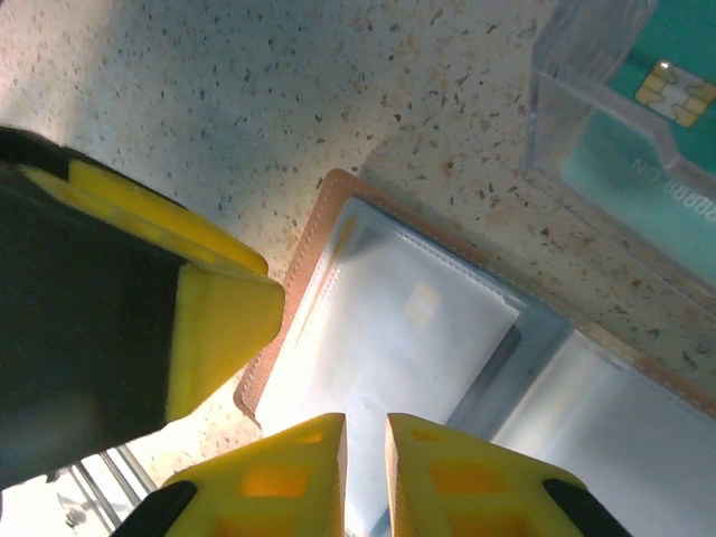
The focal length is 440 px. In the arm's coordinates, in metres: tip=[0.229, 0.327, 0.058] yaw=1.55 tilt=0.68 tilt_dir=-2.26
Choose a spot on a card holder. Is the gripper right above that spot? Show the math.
Card holder: at (425, 336)
Where the gripper would land: (433, 389)
Offset right in the picture ≈ -0.002 m
Offset up in the picture ≈ 0.015 m
Picture right, in the arm's axes = (cos(yaw), sin(yaw)) = (cos(1.55), sin(1.55)) = (0.021, 1.000)
Picture up, in the arm's axes = (-sin(yaw), cos(yaw)) = (-1.000, 0.021)
Move = offset right · picture right + offset up · picture up = -0.002 · (0.021, 1.000) + 0.015 · (-1.000, 0.021) = (-0.015, -0.002) m
Target = tip + move = (0.229, 0.327) + (-0.015, -0.002) = (0.214, 0.325) m
Distance to move = √((-0.015)² + (-0.002)²) = 0.015 m
Lined up (within 0.02 m)? 0.015 < 0.02, so yes
